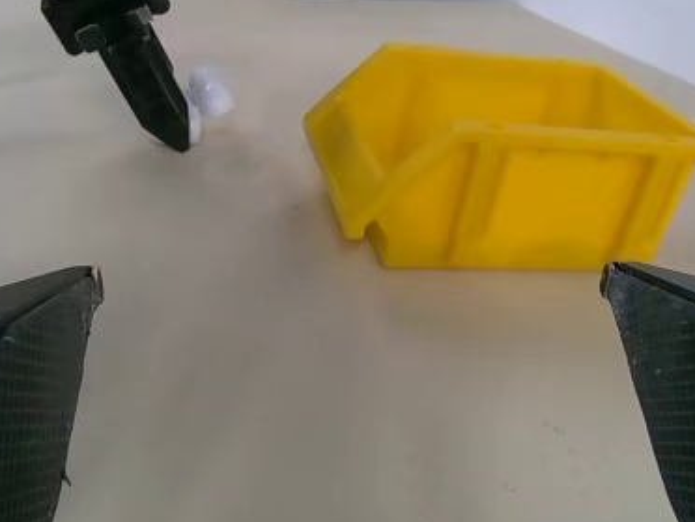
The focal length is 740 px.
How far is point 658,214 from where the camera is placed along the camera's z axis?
14.71 inches

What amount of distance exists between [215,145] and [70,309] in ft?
1.201

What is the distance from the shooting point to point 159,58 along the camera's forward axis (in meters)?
0.392

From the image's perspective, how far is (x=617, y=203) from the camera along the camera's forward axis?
1.176 feet

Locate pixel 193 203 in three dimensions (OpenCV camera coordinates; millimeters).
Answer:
(-81, -31, 382)

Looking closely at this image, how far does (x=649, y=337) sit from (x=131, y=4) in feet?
1.126

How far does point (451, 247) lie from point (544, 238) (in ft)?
0.159

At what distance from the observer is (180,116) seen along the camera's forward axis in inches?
16.30

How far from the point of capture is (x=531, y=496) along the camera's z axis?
245 mm

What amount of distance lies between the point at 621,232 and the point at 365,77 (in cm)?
16.0

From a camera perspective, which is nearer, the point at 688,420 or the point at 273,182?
the point at 688,420

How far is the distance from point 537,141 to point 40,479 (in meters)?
0.275

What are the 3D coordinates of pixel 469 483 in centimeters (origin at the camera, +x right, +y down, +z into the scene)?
(4.0, 7.3, 24.5)

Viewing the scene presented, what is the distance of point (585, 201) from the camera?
35.3 centimetres

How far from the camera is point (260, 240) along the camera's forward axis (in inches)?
14.16

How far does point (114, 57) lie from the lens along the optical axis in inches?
14.96

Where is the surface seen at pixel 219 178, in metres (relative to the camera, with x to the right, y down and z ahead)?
(-0.072, -0.047, 0.410)

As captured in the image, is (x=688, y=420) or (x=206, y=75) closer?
(x=688, y=420)

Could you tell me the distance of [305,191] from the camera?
0.411 m

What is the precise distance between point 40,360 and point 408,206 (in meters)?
0.262
